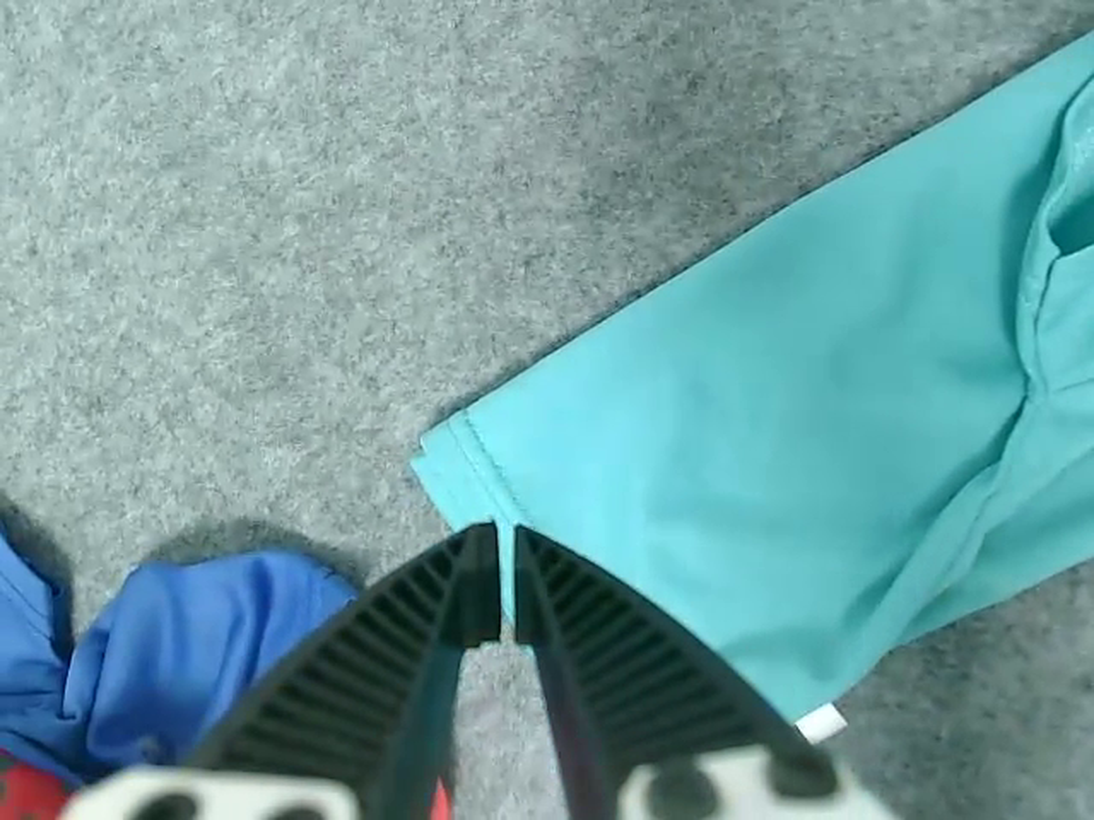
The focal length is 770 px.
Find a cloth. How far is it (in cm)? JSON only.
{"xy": [823, 443], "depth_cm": 25.0}
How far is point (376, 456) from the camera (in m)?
0.278
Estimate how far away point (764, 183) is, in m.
0.253
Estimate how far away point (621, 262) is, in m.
0.262
